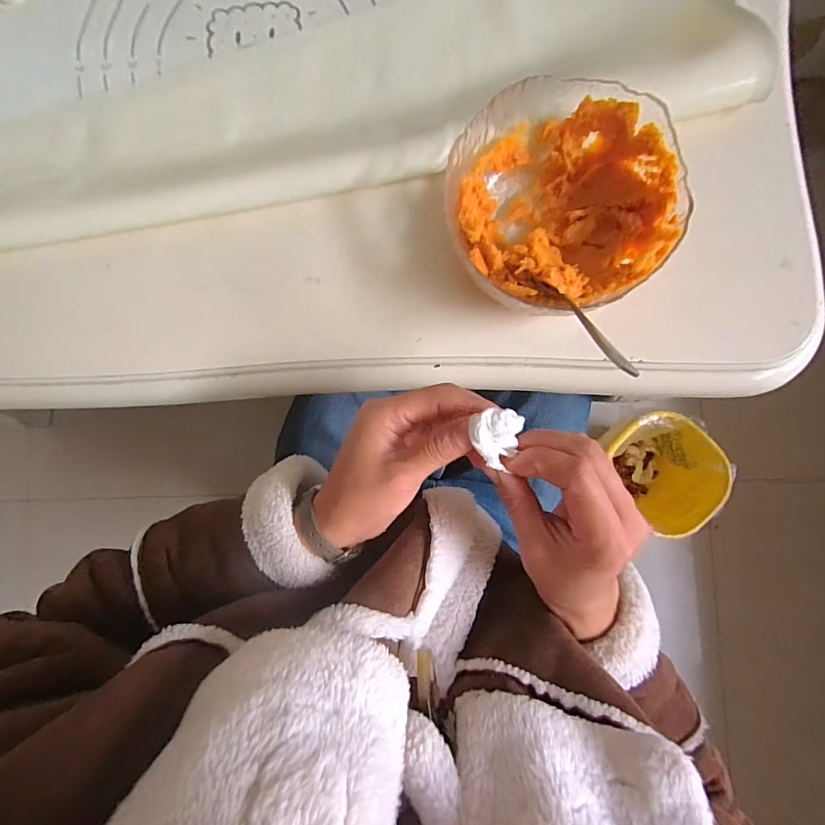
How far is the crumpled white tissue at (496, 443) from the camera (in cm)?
24.0
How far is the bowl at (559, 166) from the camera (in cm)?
31.5
